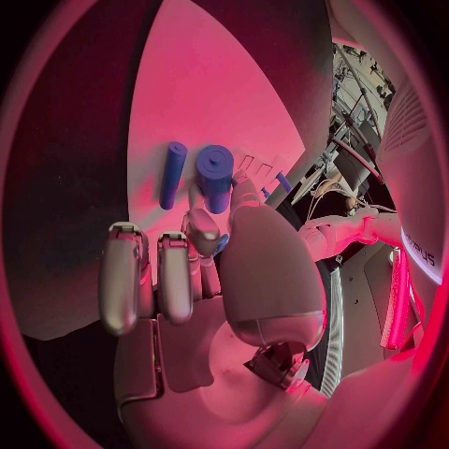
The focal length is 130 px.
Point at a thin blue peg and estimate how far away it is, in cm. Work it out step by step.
Pixel: (172, 174)
Endpoints: (164, 209), (179, 143)
Span in pixels = √((179 - 164)² + (209 - 143)²) = 68 px
Physical span ≈ 4.8 cm
Depth = focal length × physical span / span in pixels = 130 × 4.8 / 68 = 9.2 cm
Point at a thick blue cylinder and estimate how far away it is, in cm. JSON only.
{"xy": [215, 174], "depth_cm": 10.5}
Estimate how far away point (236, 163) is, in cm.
13.6
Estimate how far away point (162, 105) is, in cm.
5.8
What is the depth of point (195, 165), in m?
0.113
